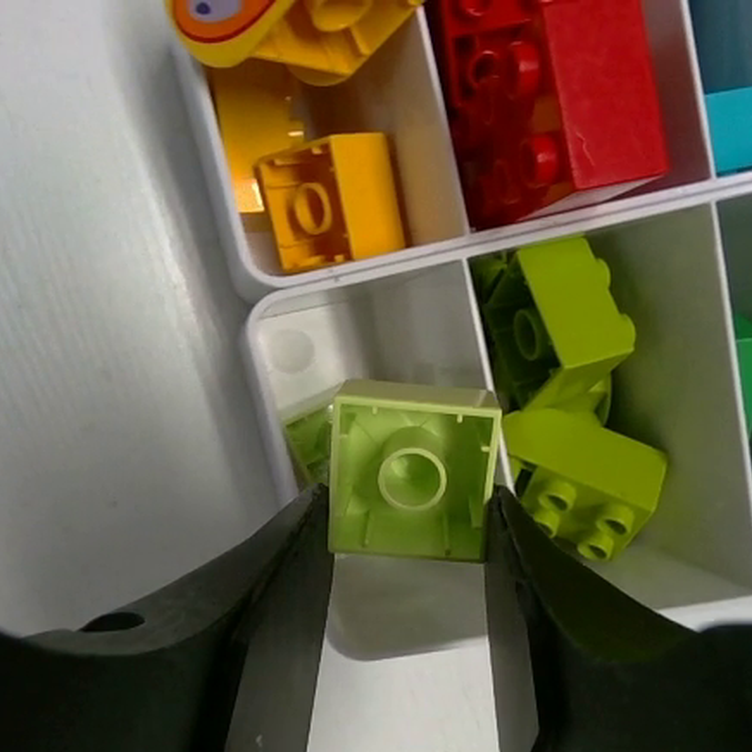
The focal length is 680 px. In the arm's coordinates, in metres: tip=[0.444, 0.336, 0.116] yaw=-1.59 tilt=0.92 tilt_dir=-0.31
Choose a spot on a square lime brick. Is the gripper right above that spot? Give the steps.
Square lime brick: at (413, 447)
Spot straight below the gripper: (410, 499)
Error right in the image ≈ -0.004 m
Error up in the image ≈ 0.012 m
Image right, in the arm's axes = (cos(yaw), sin(yaw)) = (cos(-1.59), sin(-1.59)) = (-0.019, -1.000)
Image up, in the arm's axes = (-sin(yaw), cos(yaw)) = (1.000, -0.019)
Move = error right · image right + error up · image up = -0.004 · (-0.019, -1.000) + 0.012 · (1.000, -0.019) = (0.012, 0.004) m
Target = tip + move = (0.444, 0.336) + (0.012, 0.004) = (0.456, 0.340) m
Distance to move = √(0.012² + 0.004²) = 0.013 m
Lined up (within 0.02 m)? 0.013 < 0.02, so yes
